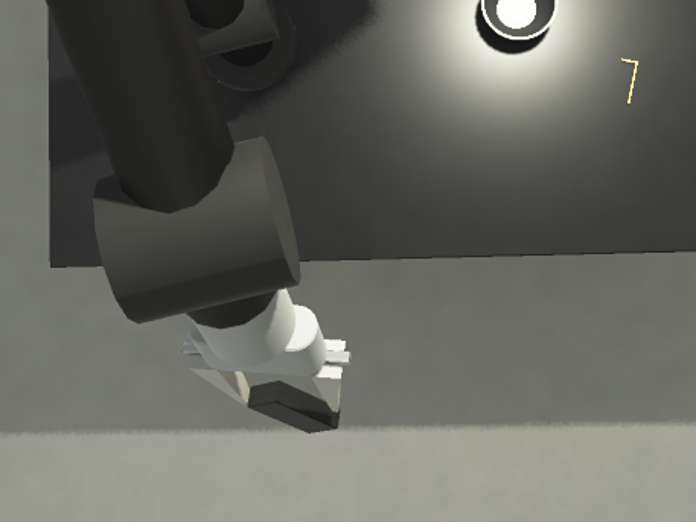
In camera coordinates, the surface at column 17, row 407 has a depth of 1.99 meters.
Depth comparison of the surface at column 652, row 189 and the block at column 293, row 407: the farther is the surface at column 652, row 189.
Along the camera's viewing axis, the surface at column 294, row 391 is 0.90 meters out.
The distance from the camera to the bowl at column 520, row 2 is 1.24 meters.
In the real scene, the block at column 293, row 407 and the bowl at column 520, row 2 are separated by 0.62 meters, point to point.
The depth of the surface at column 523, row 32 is 1.23 meters.
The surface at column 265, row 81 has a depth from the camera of 1.23 meters.
